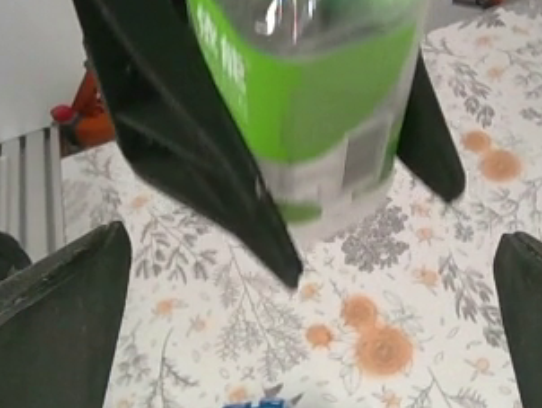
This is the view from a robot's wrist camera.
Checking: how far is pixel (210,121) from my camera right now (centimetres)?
19.6 centimetres.
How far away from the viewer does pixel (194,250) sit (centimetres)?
68.7 centimetres.
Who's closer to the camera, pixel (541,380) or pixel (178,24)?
Pixel (541,380).
